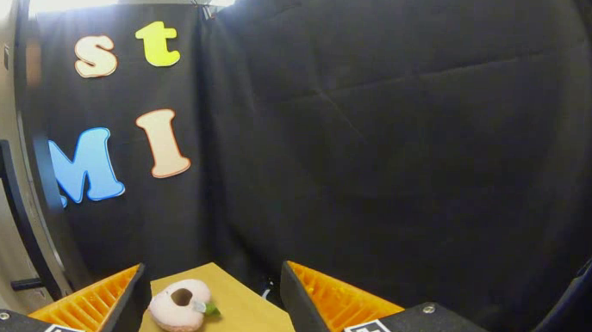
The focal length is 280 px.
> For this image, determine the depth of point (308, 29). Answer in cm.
about 88.6 cm
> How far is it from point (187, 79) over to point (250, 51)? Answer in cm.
about 33.0 cm
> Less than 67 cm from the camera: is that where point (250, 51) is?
no
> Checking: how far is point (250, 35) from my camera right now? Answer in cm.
about 103.5 cm
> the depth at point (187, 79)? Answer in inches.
about 43.9 in
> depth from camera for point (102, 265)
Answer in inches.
about 28.7 in
